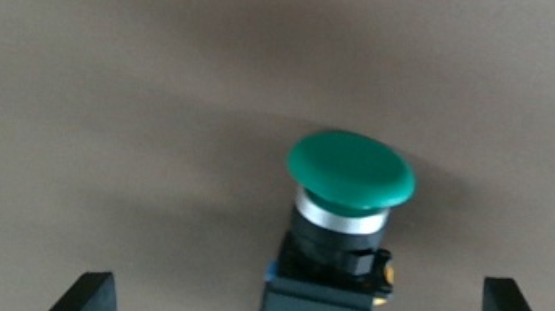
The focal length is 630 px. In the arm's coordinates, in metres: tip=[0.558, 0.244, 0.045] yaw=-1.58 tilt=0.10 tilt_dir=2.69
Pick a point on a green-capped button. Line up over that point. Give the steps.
Green-capped button: pixel (338, 273)
Spot straight below the gripper: (312, 248)
Error right in the image ≈ 0.007 m
Error up in the image ≈ -0.008 m
Image right, in the arm's axes = (cos(yaw), sin(yaw)) = (cos(-1.58), sin(-1.58)) = (-0.009, -1.000)
Image up, in the arm's axes = (-sin(yaw), cos(yaw)) = (1.000, -0.009)
Move = error right × image right + error up × image up = 0.007 × (-0.009, -1.000) + (-0.008) × (1.000, -0.009) = (-0.008, -0.007) m
Target = tip + move = (0.558, 0.244) + (-0.008, -0.007) = (0.550, 0.237) m
Distance to move = √((-0.008)² + (-0.007)²) = 0.011 m
Lined up before the move (within 0.02 m)? 0.011 < 0.02, so yes
